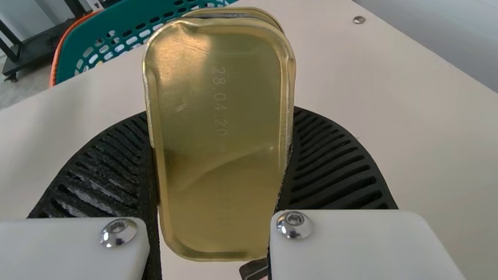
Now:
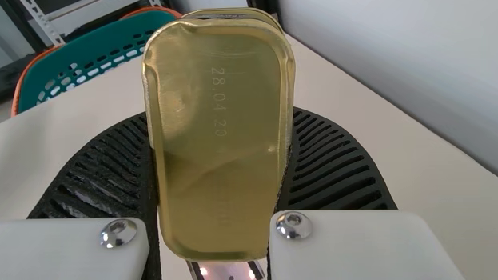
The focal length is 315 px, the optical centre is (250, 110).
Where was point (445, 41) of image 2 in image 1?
out of view
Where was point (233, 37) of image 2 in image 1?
moved
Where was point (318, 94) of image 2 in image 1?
[405, 87]
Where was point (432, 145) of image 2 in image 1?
out of view
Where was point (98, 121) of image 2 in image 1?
[136, 100]
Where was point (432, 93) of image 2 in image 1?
out of view
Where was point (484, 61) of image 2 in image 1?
out of view
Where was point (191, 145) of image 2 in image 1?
moved
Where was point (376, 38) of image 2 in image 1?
[489, 16]
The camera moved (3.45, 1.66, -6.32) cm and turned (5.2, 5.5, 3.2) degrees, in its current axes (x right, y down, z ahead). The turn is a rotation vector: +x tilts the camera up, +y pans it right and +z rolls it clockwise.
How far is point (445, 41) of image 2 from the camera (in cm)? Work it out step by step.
Match in image 1: out of view, so can't triangulate
Depth by eye ≈ 28.8 cm
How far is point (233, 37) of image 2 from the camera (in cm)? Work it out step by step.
Match in image 1: it moved, so can't triangulate
Depth by eye ≈ 8.7 cm
